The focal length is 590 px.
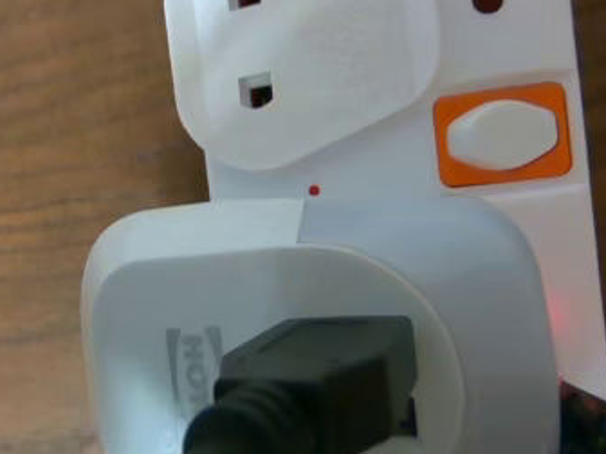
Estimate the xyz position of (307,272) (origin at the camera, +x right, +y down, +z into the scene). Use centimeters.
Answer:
(0.0, 0.6, 7.7)

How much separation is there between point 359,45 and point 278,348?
61 mm

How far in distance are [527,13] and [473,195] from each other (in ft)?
0.099

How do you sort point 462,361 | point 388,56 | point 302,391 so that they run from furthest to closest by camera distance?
point 388,56
point 462,361
point 302,391

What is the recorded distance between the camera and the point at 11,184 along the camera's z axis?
15.4 centimetres

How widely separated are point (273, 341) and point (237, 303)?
0.017m

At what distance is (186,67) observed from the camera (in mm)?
107

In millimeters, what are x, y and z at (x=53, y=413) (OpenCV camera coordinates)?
(-71, 54, 156)

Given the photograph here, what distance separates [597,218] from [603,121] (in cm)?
1.8

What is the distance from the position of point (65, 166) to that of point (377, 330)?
0.113m

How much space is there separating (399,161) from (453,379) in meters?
0.043

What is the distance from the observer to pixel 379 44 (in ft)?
0.332

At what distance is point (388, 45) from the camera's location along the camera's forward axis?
101 mm

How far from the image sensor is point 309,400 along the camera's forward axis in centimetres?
4.7

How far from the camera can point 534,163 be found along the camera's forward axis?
10.4 centimetres

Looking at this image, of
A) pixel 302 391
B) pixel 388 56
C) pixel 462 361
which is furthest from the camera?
pixel 388 56

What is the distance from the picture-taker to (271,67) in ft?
0.345

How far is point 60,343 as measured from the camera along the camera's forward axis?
0.154m

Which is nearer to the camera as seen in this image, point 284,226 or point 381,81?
point 284,226

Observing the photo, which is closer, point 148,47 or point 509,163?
point 509,163

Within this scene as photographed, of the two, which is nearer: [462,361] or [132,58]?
[462,361]

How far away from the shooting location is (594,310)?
0.108m

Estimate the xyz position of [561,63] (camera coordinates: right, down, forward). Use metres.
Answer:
(0.041, -0.026, 0.104)
